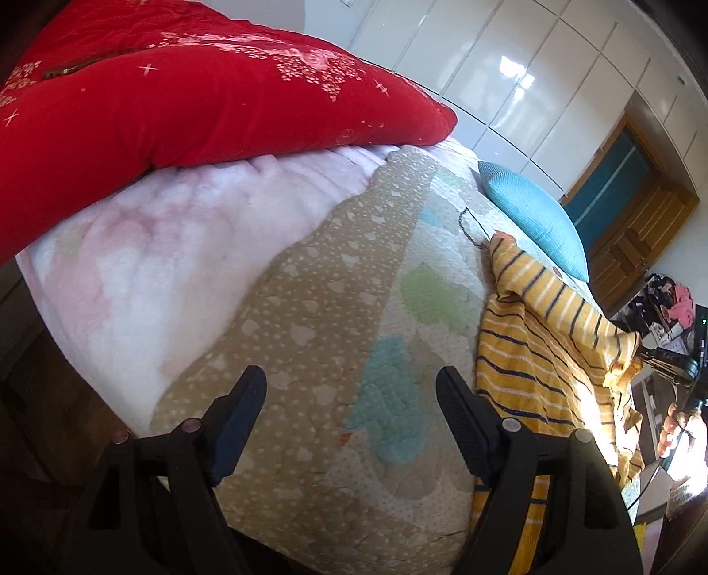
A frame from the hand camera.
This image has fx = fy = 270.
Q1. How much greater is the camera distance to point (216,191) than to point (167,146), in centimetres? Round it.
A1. 6 cm

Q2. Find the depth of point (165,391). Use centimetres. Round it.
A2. 12 cm

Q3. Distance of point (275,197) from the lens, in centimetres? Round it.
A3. 26 cm

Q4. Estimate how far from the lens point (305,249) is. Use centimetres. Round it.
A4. 23 cm

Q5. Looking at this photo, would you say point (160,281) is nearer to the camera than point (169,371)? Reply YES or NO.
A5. NO

